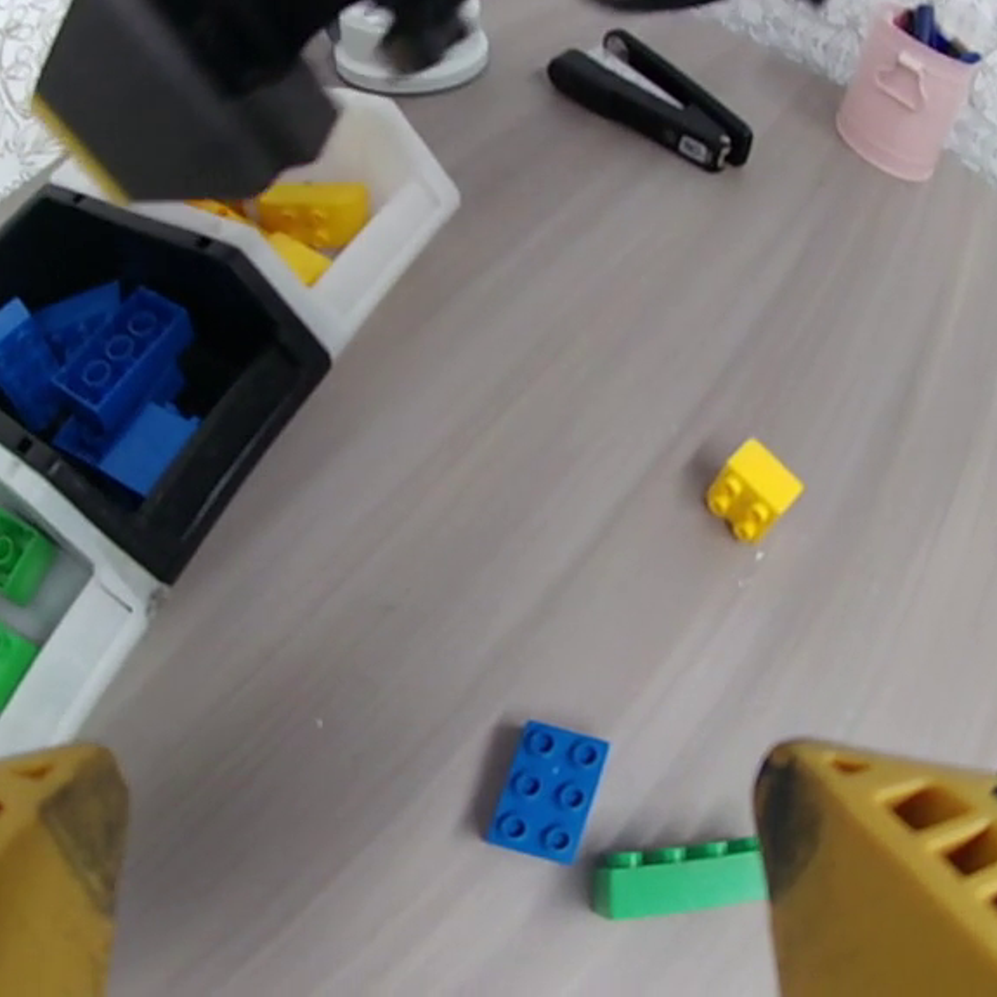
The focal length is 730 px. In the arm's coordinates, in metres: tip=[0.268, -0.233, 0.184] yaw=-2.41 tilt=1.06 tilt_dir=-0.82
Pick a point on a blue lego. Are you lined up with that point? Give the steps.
Blue lego: at (557, 763)
Spot straight below the gripper: (445, 842)
Error right in the picture ~ 0.040 m
Error up in the picture ~ 0.026 m
Picture right, in the arm's axes = (cos(yaw), sin(yaw)) = (cos(-2.41), sin(-2.41)) = (-0.744, -0.668)
Picture up, in the arm's axes = (-sin(yaw), cos(yaw)) = (0.668, -0.744)
Move = error right * picture right + error up * picture up = 0.040 * (-0.744, -0.668) + 0.026 * (0.668, -0.744) = (-0.012, -0.046) m
Target = tip + move = (0.268, -0.233) + (-0.012, -0.046) = (0.256, -0.279) m
Length of the move = sqrt((-0.012)**2 + (-0.046)**2) = 0.048 m
Lined up (within 0.02 m)? 0.048 >= 0.02, so no
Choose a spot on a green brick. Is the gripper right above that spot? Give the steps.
Green brick: at (9, 552)
Spot straight below the gripper: (445, 842)
Error right in the picture ~ -0.192 m
Error up in the picture ~ 0.107 m
Picture right, in the arm's axes = (cos(yaw), sin(yaw)) = (cos(-2.41), sin(-2.41)) = (-0.744, -0.668)
Picture up, in the arm's axes = (-sin(yaw), cos(yaw)) = (0.668, -0.744)
Move = error right * picture right + error up * picture up = -0.192 * (-0.744, -0.668) + 0.107 * (0.668, -0.744) = (0.214, 0.049) m
Target = tip + move = (0.268, -0.233) + (0.214, 0.049) = (0.482, -0.184) m
Length of the move = sqrt(0.214**2 + 0.049**2) = 0.220 m
Lined up (within 0.02 m)? 0.220 >= 0.02, so no
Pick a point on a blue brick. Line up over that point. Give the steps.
Blue brick: at (115, 368)
Spot straight below the gripper: (445, 842)
Error right in the picture ~ -0.143 m
Error up in the picture ~ 0.185 m
Picture right, in the arm's axes = (cos(yaw), sin(yaw)) = (cos(-2.41), sin(-2.41)) = (-0.744, -0.668)
Picture up, in the arm's axes = (-sin(yaw), cos(yaw)) = (0.668, -0.744)
Move = error right * picture right + error up * picture up = -0.143 * (-0.744, -0.668) + 0.185 * (0.668, -0.744) = (0.230, -0.042) m
Target = tip + move = (0.268, -0.233) + (0.230, -0.042) = (0.498, -0.275) m
Length of the move = sqrt(0.230**2 + (-0.042)**2) = 0.234 m
Lined up before the move (within 0.02 m)? 0.234 >= 0.02, so no
